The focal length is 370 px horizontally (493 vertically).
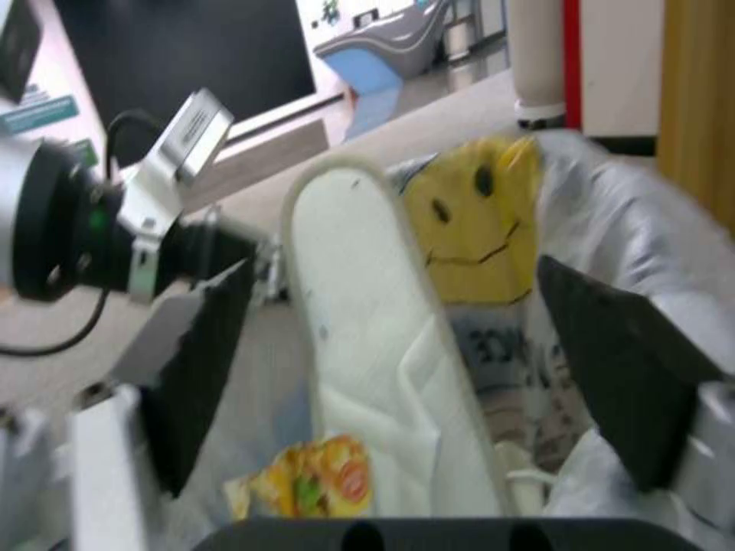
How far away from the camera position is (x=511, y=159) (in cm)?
21.9

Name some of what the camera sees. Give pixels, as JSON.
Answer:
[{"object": "slipper", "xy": [360, 305]}]

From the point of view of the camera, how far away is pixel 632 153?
1198 mm

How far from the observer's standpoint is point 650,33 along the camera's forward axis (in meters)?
1.056

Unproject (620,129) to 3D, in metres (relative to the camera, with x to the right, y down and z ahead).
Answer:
(0.817, -0.348, 1.208)

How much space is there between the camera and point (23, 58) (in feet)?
1.356

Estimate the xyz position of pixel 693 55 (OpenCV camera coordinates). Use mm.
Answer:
(433, -217, 498)

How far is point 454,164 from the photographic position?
9.13 inches

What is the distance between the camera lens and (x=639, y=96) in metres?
1.131

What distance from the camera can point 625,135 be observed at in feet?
3.949

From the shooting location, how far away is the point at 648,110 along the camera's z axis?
1122mm
